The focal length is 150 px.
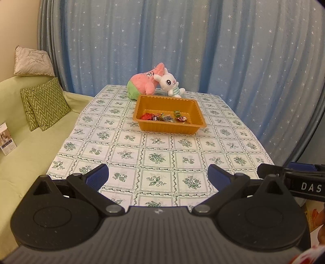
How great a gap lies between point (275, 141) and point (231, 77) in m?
0.794

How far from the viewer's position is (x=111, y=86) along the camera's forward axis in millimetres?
960

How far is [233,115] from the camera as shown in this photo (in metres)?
0.770

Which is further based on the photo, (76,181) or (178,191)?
(178,191)

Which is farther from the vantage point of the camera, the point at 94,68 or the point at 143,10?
the point at 94,68

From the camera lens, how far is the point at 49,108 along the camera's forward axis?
3.412 feet

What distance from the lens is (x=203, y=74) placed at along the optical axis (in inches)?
39.97

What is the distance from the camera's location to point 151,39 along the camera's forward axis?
968 millimetres

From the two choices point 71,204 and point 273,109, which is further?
point 273,109

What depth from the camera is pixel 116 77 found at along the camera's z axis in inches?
45.69

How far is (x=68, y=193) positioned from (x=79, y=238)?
5.2 cm

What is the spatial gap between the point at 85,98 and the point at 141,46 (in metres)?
0.644

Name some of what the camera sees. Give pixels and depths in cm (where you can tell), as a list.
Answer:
- pale green upholstered sofa [30,146]: 82.0 cm
- striped shirt [176,91]: 81.6 cm
- cream embroidered pillow [32,63]
- green zigzag-patterned cushion [47,103]: 102.6 cm

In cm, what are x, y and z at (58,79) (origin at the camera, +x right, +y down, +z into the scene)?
(-96.5, -46.8, 117.1)

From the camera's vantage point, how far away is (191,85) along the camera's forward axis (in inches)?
39.22

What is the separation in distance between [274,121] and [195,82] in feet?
2.707

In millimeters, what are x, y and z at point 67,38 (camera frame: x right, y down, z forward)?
(-876, -864, 1065)

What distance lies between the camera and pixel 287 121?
0.983 metres
